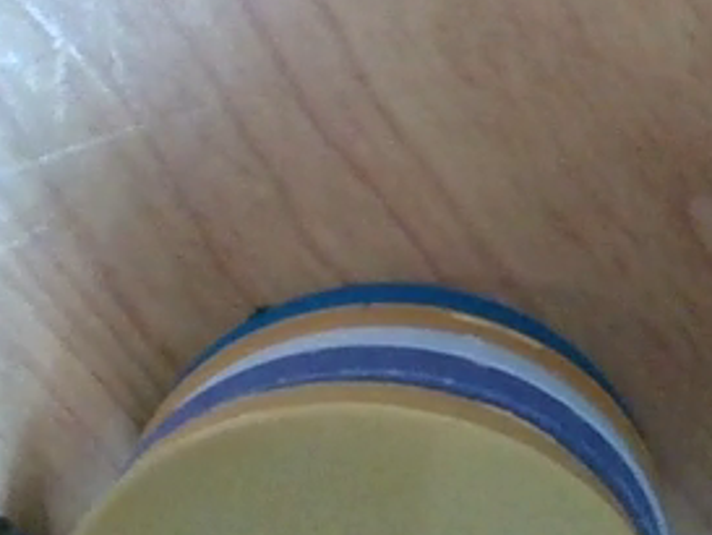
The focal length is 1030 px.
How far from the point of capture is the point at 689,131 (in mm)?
81

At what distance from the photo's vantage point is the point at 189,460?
2.88 inches

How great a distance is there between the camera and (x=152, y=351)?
3.64 inches

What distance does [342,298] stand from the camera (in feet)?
0.283

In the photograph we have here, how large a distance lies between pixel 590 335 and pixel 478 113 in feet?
0.073

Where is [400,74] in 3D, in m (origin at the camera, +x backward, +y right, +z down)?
(-0.081, 0.004, -0.016)

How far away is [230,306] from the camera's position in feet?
0.296

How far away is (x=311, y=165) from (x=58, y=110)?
21 mm

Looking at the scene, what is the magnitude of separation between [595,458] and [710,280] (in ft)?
0.067

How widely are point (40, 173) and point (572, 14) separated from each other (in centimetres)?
4.6

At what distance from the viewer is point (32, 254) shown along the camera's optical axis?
9.0 centimetres

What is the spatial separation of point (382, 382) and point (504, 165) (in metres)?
0.022

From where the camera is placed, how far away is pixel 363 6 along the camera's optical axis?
0.080 meters

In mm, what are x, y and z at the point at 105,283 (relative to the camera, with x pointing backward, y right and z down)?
(-90, -22, 1)

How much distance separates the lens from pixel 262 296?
0.090 metres

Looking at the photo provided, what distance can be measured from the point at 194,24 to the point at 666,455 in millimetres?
56

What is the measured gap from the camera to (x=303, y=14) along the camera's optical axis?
8.0 centimetres

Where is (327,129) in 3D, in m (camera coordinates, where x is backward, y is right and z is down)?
(-0.084, -0.002, -0.011)
